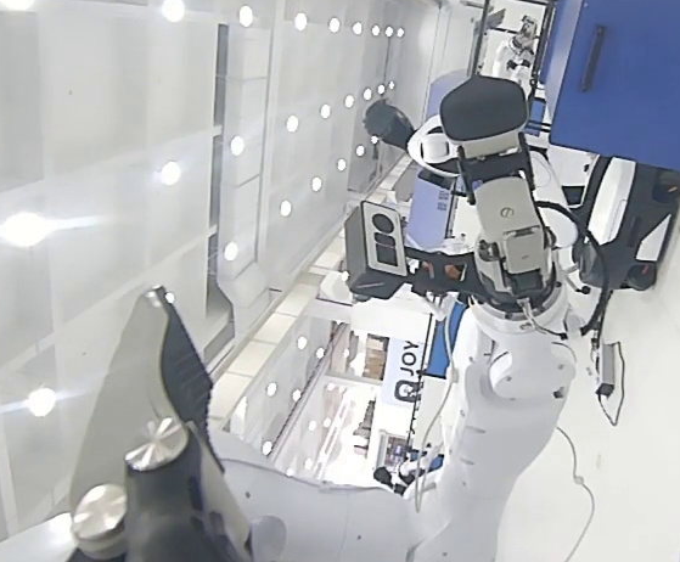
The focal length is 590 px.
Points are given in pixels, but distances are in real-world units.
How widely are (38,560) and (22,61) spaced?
411.8cm

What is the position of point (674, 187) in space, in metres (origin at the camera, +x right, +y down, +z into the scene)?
(2.037, -0.560, 3.216)

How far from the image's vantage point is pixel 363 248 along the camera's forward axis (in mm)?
406

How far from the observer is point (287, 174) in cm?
672.0

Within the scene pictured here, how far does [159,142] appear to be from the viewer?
4.958 m

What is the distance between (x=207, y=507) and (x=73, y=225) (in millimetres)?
4656

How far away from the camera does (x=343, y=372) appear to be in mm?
6318

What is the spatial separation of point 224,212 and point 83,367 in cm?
198.5

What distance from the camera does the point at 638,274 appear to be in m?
3.503

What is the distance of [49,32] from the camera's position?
3.948m

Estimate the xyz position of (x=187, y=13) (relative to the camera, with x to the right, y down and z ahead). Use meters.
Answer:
(-1.218, -2.220, 4.994)

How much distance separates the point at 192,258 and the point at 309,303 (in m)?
1.494

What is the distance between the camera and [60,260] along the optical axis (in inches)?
170.15

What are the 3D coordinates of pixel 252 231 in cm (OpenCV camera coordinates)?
(-82.3, -51.9, 628.2)

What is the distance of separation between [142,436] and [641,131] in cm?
168.1

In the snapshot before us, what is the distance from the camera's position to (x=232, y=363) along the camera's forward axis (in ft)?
20.418

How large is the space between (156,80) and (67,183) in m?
1.139

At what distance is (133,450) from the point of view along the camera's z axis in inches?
3.76
